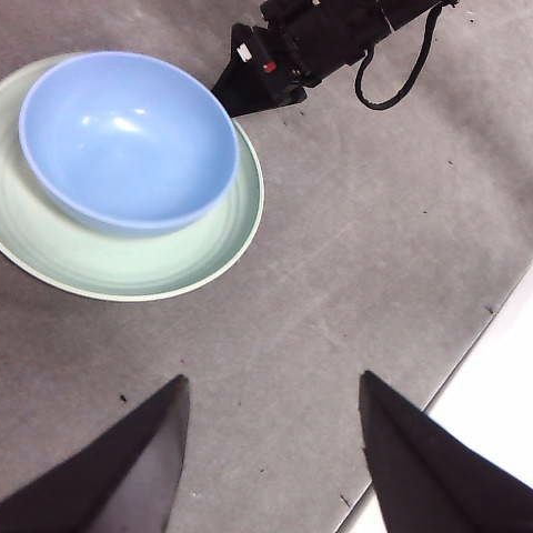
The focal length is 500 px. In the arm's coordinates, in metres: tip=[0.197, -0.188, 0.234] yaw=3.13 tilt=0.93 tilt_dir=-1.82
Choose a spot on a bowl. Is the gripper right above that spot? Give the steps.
Bowl: pixel (122, 139)
Spot straight below the gripper: (170, 496)
Error right in the picture ≈ -0.064 m
Error up in the picture ≈ 0.243 m
Picture right, in the arm's axes = (cos(yaw), sin(yaw)) = (cos(3.13), sin(3.13)) = (-1.000, 0.012)
Picture up, in the arm's axes = (-sin(yaw), cos(yaw)) = (-0.012, -1.000)
Move = error right × picture right + error up × picture up = -0.064 × (-1.000, 0.012) + 0.243 × (-0.012, -1.000) = (0.061, -0.244) m
Goal = tip + move = (0.197, -0.188) + (0.061, -0.244) = (0.258, -0.432) m
Distance to move = √(0.061² + (-0.244)²) = 0.252 m
Lined up (within 0.02 m)? 0.252 ≥ 0.02, so no
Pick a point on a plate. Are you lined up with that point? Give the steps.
Plate: pixel (79, 260)
Spot straight below the gripper: (170, 496)
Error right in the picture ≈ -0.076 m
Error up in the picture ≈ 0.137 m
Picture right, in the arm's axes = (cos(yaw), sin(yaw)) = (cos(3.13), sin(3.13)) = (-1.000, 0.012)
Picture up, in the arm's axes = (-sin(yaw), cos(yaw)) = (-0.012, -1.000)
Move = error right × picture right + error up × picture up = -0.076 × (-1.000, 0.012) + 0.137 × (-0.012, -1.000) = (0.074, -0.138) m
Goal = tip + move = (0.197, -0.188) + (0.074, -0.138) = (0.271, -0.326) m
Distance to move = √(0.074² + (-0.138)²) = 0.157 m
Lined up (within 0.02 m)? 0.157 ≥ 0.02, so no
